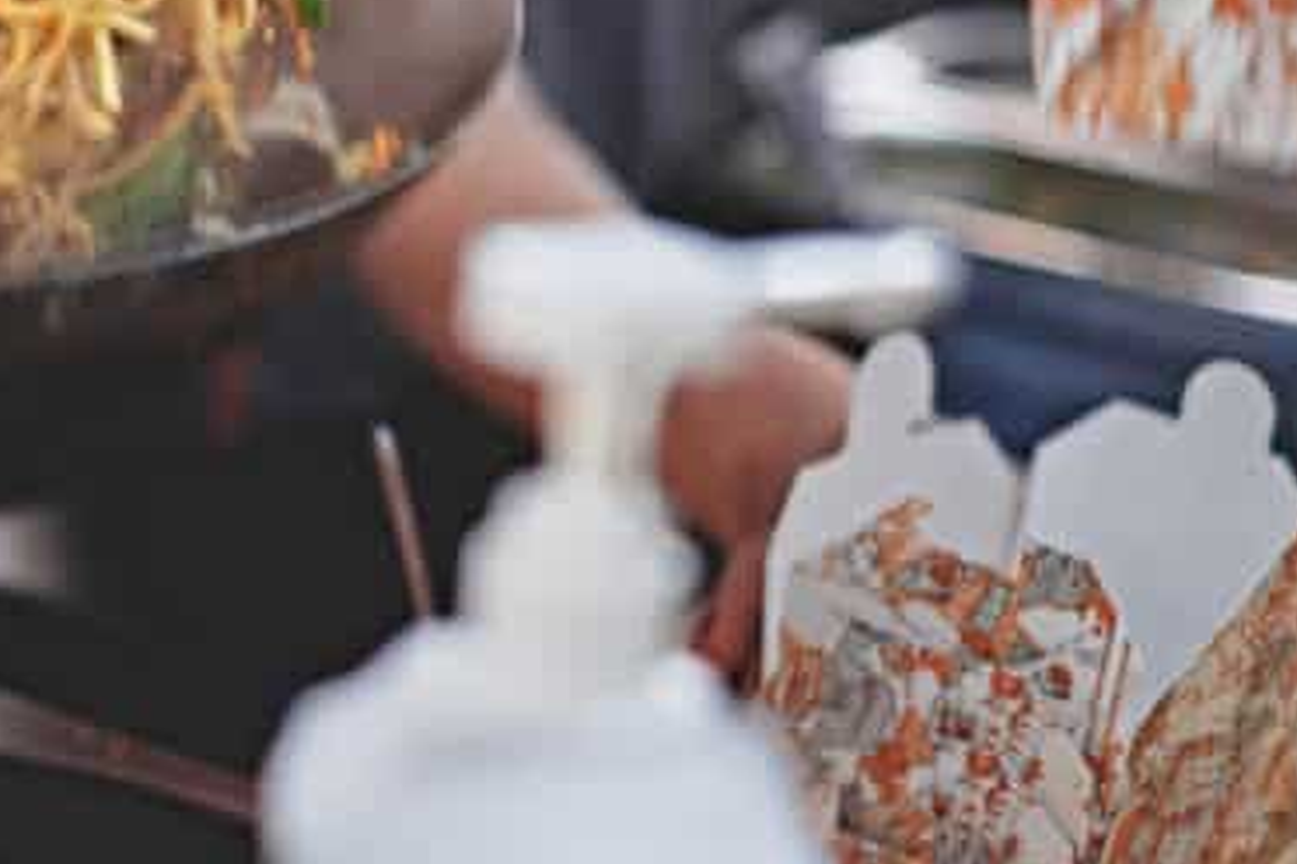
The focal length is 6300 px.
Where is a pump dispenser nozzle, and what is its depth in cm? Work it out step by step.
Pixel: (610, 400)
Opposite edges: (501, 655), (735, 246)
Apparent size = √((735 - 501)² + (655 - 246)²) = 471 px
Actual size ≈ 7.2 cm
Depth = focal length · actual size / apparent size = 6300 · 7.2 / 471 = 96.3 cm
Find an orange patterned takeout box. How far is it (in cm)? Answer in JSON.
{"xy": [1064, 694], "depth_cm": 133.3}
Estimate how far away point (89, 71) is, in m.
1.371
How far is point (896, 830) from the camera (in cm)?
135.0
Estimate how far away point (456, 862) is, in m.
0.937
